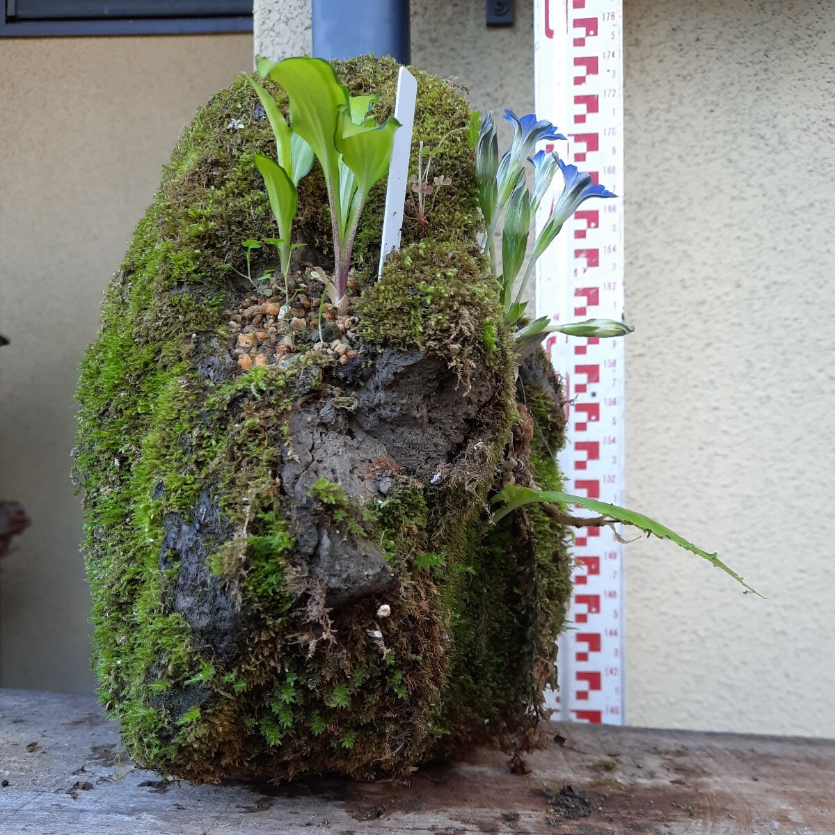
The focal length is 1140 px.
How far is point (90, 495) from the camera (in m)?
0.534
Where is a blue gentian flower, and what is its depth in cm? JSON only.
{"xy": [521, 149], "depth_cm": 54.1}
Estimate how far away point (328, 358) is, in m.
0.486
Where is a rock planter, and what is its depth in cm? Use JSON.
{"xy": [312, 479], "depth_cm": 46.1}
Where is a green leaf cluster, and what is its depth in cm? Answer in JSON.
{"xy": [333, 145], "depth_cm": 48.9}
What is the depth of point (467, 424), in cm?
49.9
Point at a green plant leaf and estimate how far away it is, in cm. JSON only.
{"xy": [609, 512], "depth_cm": 50.6}
